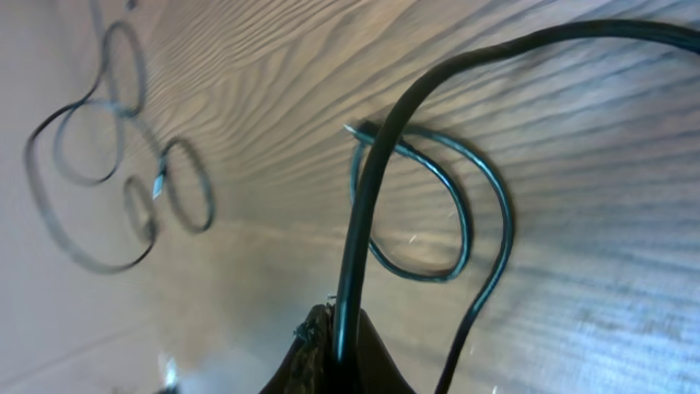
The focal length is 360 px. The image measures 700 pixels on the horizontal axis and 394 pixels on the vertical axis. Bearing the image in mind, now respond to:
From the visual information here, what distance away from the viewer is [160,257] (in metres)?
0.566

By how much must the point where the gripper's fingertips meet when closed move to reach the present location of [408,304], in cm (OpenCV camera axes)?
(3.7, 3.0, 11.4)

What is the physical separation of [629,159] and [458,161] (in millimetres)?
62

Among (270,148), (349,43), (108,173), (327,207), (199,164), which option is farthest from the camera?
(108,173)

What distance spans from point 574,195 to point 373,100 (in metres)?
0.103

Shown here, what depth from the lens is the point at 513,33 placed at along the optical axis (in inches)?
5.26

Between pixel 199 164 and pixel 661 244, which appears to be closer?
pixel 661 244

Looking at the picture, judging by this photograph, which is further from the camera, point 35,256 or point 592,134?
point 35,256

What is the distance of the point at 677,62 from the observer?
10.5 cm

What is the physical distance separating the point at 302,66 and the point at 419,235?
0.125 meters

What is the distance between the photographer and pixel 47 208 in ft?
1.998

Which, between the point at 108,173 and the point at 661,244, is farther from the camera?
the point at 108,173

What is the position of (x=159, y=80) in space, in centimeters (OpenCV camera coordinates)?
(-20.4, -12.5, 38.3)

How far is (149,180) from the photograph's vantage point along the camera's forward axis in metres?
0.500

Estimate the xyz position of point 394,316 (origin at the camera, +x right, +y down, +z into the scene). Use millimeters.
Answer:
(30, 75, 220)

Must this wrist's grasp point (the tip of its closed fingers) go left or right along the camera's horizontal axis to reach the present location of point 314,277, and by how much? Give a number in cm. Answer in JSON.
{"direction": "left", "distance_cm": 2.4}

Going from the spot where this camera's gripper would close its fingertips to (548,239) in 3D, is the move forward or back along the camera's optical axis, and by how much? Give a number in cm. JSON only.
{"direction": "forward", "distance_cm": 4.9}

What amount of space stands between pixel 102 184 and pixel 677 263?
79.0 centimetres

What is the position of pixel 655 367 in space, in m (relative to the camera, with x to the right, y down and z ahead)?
(0.114, 0.063, 0.129)

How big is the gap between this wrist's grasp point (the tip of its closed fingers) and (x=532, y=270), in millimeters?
99

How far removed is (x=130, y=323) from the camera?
0.689m

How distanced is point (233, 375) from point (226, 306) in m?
0.118

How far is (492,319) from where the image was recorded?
172mm

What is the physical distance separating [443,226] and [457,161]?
34mm

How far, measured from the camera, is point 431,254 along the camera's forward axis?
18.8cm

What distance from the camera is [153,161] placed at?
465 millimetres

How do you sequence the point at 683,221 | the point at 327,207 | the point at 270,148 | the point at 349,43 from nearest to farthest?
the point at 683,221
the point at 349,43
the point at 327,207
the point at 270,148
